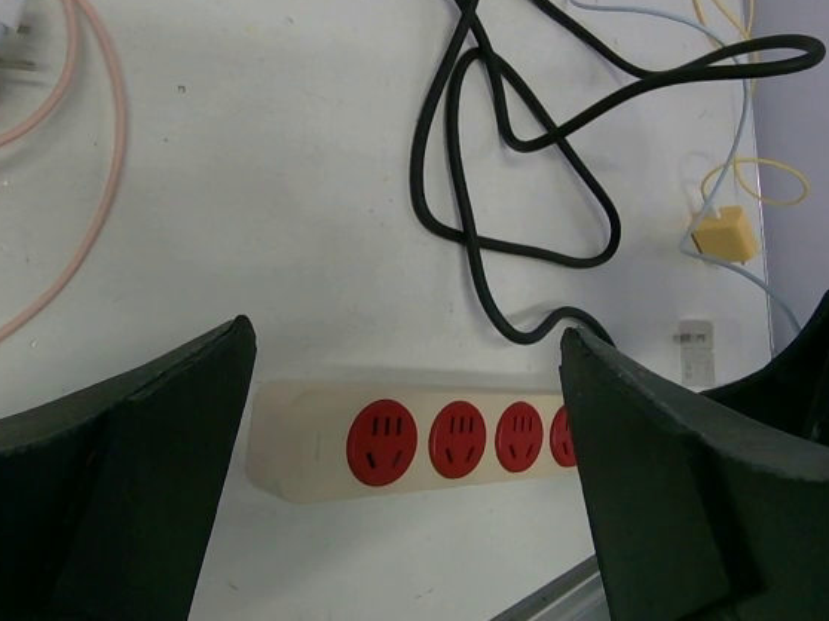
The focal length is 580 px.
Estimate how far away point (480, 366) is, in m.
0.336
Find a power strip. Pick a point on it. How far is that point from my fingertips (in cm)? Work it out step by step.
Where the fingertips would meet: pixel (405, 337), depth ≈ 14.9 cm
Power strip: pixel (327, 441), depth ≈ 23.7 cm
Forward = object depth − fingertip depth = 23.7 − 14.9 = 8.8 cm
Right of the fingertips ≈ -3.5 cm
Down from the fingertips ≈ 5.3 cm
Total distance = √(forward² + right² + down²) = √(8.8² + (-3.5)² + 5.3²) = 10.9 cm
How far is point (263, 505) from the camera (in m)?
0.247
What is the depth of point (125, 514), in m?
0.089
